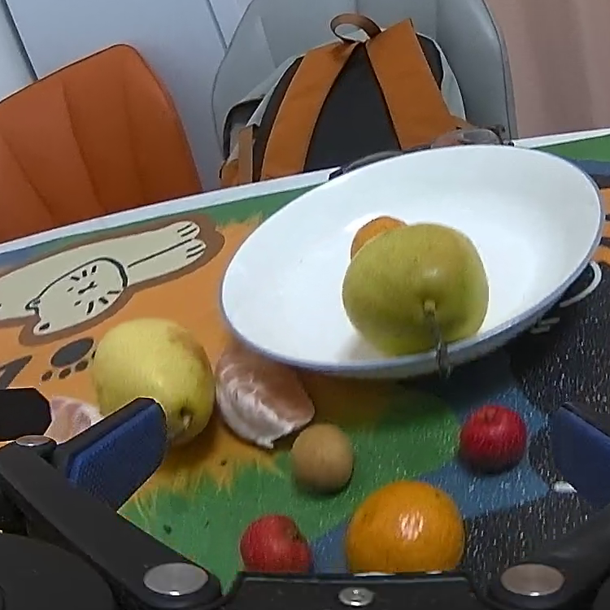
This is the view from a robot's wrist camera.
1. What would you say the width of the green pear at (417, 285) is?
The real-world width of the green pear at (417, 285) is close to 5.8 cm.
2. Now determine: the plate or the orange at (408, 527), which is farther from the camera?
Given the plate and the orange at (408, 527), the farther one from the lens is the plate.
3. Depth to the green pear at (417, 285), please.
The green pear at (417, 285) has a depth from the camera of 22.5 cm.
